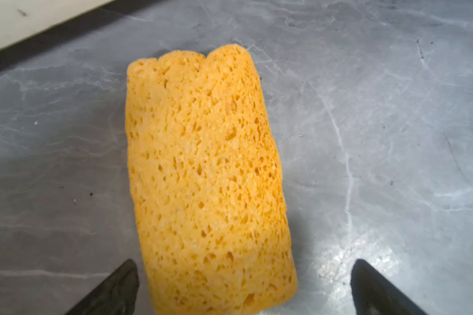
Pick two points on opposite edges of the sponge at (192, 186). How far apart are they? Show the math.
True size ~ 6.8 cm
Edges: (131, 195), (281, 174)
Apparent size = sqrt((281 - 131)**2 + (195 - 174)**2) = 151 px
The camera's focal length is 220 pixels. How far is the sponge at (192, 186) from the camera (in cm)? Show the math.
Depth = focal length * true size / apparent size = 220 * 6.8 / 151 = 9.9 cm
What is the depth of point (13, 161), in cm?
13.2
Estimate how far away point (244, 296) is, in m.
0.092
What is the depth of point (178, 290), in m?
0.093
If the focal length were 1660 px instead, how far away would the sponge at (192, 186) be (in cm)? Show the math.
Depth = focal length * true size / apparent size = 1660 * 6.8 / 151 = 74.8 cm
